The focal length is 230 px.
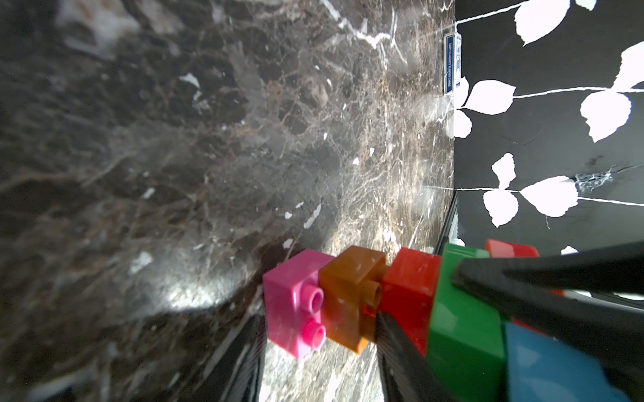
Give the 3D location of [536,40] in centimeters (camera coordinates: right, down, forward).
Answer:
(46.4, -30.5, 47.4)

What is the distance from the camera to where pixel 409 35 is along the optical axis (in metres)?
0.24

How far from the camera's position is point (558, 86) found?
482 mm

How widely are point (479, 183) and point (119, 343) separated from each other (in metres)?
0.77

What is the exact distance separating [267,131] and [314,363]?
0.13m

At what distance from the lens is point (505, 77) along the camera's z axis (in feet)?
1.71

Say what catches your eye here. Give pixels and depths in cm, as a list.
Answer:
- green bar [463,320]: 7.1 cm

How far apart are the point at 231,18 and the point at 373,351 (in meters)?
0.25

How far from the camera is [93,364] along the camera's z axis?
0.190ft

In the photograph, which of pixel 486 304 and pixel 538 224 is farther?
pixel 538 224

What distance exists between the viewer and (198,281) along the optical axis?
0.08 metres

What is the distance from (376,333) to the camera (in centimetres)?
9.5

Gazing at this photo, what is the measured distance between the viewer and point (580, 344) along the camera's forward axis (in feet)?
0.20

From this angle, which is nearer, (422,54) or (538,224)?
(422,54)

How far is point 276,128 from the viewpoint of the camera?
0.10m

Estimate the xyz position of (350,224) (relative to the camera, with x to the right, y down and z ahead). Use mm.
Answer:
(24, 20, 162)

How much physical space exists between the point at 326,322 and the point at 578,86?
0.70 metres

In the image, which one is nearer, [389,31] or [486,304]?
[486,304]
